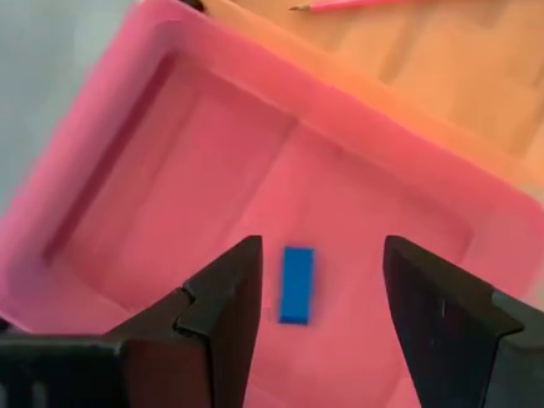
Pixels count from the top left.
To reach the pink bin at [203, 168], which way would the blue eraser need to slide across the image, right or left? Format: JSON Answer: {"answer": "left"}
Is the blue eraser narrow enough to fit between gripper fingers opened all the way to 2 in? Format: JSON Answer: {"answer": true}
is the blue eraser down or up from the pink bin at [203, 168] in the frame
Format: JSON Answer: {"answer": "down"}
